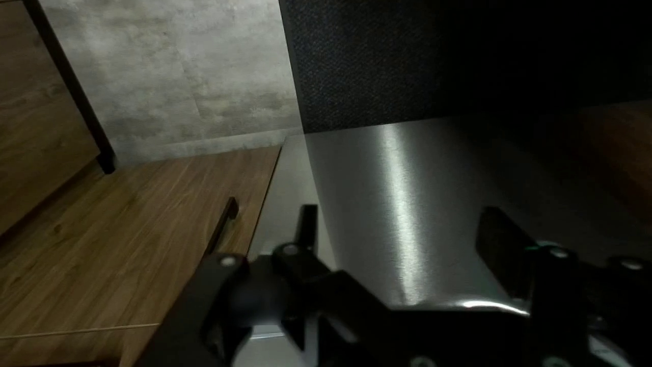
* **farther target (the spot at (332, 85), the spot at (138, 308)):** the spot at (332, 85)
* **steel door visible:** yes
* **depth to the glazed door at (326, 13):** glazed door not found
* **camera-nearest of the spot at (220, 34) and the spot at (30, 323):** the spot at (30, 323)
